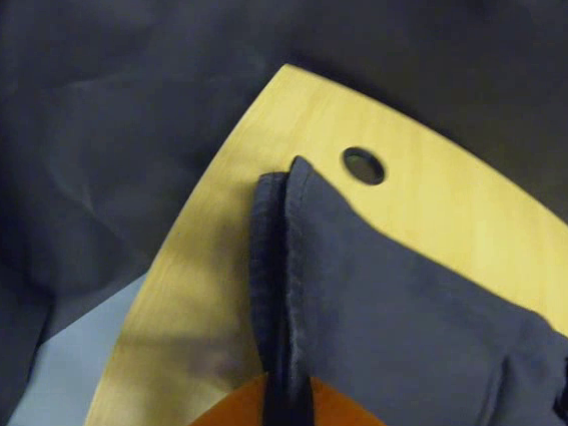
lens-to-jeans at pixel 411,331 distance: 23.4 centimeters
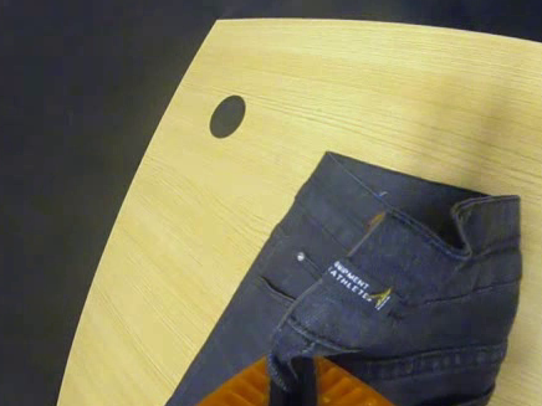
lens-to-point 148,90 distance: 51.1 centimeters
